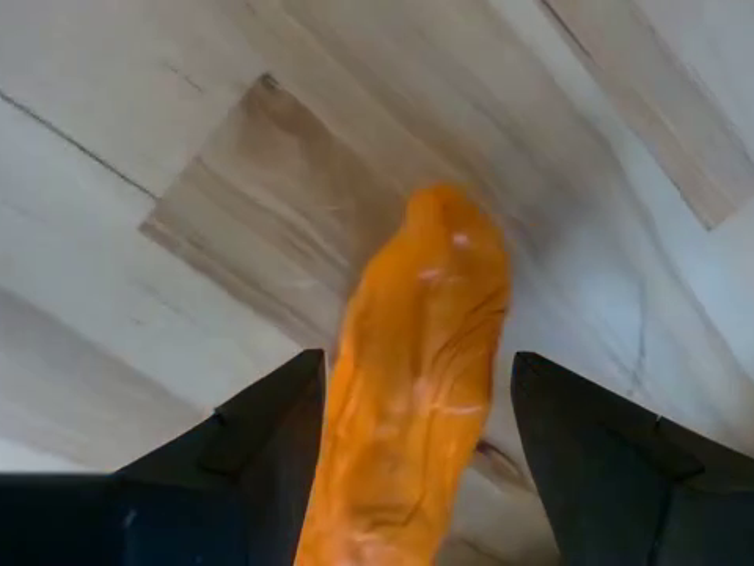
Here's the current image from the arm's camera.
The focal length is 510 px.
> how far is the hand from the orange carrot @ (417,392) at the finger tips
The orange carrot @ (417,392) is located 4mm from the end effector's fingertips.
